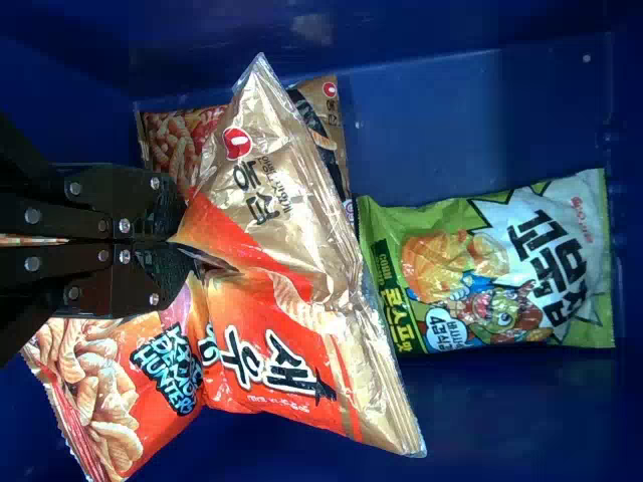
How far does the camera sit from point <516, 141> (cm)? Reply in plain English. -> The camera is separated from point <516, 141> by 23 cm.
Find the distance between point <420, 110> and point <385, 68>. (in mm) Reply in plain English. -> The segment joining point <420, 110> and point <385, 68> has a length of 33 mm.
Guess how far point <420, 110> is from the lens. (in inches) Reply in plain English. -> Seen from the camera, point <420, 110> lies at a depth of 9 in.
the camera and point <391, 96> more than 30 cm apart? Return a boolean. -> false
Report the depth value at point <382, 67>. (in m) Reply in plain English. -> Measured from the camera, point <382, 67> is 0.23 m away.
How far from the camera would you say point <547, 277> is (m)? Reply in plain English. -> Looking through the camera, point <547, 277> is about 0.21 m away.
